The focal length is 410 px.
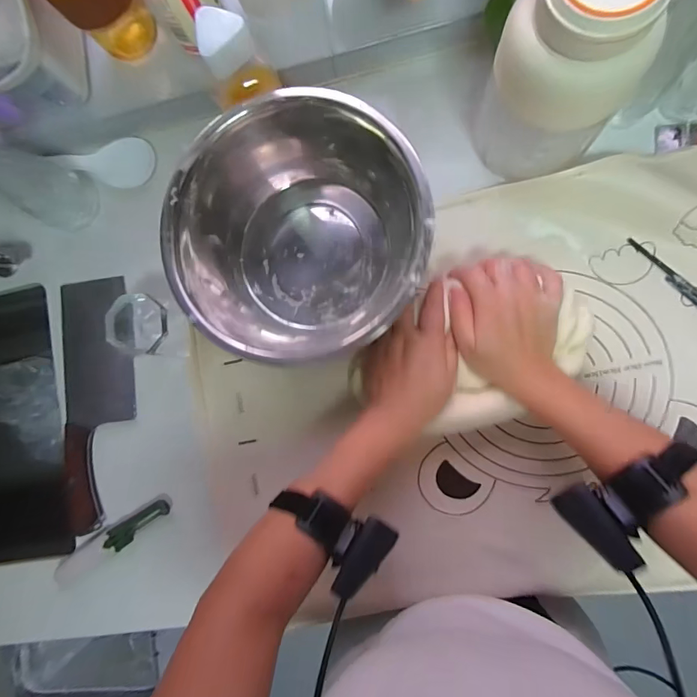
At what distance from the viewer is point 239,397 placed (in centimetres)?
48.6

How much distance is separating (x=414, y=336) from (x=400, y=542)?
0.731 ft

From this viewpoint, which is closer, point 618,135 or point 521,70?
point 521,70

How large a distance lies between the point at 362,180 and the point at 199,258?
0.648ft

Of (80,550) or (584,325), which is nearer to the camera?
(584,325)

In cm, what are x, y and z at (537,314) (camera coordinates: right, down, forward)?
(17.5, -3.2, 38.4)

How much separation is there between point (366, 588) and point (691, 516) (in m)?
0.294

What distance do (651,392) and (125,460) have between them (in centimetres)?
59.5

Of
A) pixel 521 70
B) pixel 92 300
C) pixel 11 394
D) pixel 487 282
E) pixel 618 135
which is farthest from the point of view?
pixel 11 394

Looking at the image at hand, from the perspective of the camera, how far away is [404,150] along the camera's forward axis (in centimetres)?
36.9

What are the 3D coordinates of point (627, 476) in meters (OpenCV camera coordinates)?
(0.209, 0.096, 0.311)

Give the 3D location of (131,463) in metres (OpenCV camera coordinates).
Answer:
(-0.267, 0.142, 0.511)

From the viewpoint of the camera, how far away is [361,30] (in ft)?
1.530

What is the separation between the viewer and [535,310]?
383 mm

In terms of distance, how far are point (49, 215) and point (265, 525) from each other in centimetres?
46.0

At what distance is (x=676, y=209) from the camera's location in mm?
415

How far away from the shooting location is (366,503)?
0.449 metres

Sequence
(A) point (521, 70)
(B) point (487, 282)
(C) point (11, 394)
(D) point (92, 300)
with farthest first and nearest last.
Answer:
(C) point (11, 394) > (D) point (92, 300) > (B) point (487, 282) > (A) point (521, 70)

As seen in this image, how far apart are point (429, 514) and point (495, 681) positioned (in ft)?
0.675

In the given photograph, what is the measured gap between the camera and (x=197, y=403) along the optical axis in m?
0.494

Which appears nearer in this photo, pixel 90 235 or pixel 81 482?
pixel 81 482

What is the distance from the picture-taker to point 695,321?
16.39 inches

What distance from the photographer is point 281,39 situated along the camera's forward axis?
478 mm
